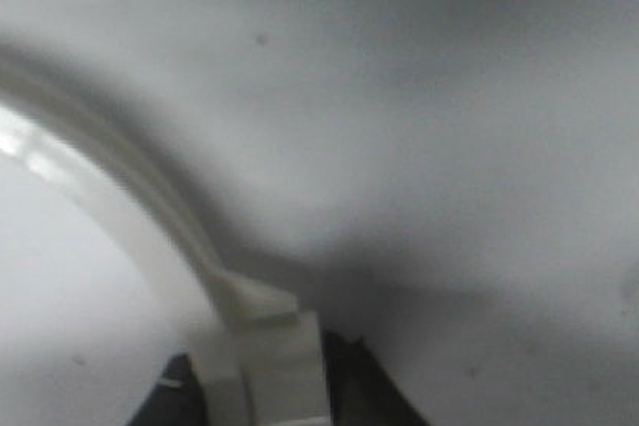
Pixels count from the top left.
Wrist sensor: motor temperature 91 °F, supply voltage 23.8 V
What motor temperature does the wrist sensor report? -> 91 °F
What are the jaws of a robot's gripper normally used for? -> grasping and holding objects
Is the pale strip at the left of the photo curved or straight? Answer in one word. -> curved
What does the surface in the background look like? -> pale grey with small dark specks
